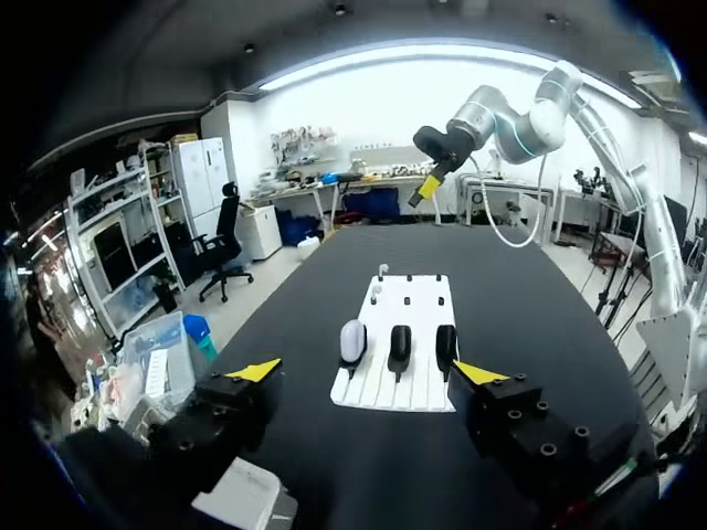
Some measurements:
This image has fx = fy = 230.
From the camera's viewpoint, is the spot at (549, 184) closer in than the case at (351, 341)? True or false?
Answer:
False
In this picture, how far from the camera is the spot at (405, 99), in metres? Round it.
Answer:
2.44 metres
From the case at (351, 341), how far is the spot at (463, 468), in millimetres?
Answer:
197 millimetres
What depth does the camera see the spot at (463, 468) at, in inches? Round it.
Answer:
6 inches
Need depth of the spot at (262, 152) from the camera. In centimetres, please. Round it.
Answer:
323 centimetres
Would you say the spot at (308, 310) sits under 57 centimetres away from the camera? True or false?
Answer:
True
